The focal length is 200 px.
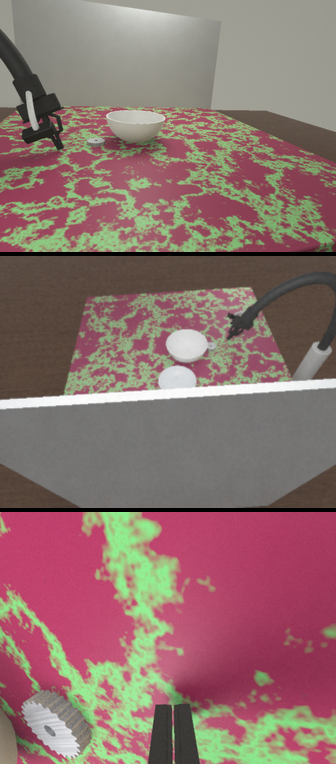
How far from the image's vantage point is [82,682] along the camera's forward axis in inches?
5.07

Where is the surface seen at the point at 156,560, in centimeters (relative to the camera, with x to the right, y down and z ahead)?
(-0.4, -2.8, 7.4)

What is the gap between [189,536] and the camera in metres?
0.07

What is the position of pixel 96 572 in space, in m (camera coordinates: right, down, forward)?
(-0.030, -0.028, 0.087)

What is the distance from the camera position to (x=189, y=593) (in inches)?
2.92

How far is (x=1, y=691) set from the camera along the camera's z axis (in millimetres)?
189

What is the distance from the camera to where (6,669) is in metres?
0.17

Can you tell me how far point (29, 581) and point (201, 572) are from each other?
92mm

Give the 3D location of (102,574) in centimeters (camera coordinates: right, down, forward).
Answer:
(-2.8, -2.7, 8.7)

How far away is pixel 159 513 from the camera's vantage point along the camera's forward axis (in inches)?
2.61

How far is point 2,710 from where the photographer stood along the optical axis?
20.9 centimetres

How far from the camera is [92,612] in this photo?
0.10 meters

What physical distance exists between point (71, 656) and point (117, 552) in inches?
2.81

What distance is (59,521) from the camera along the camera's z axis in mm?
84
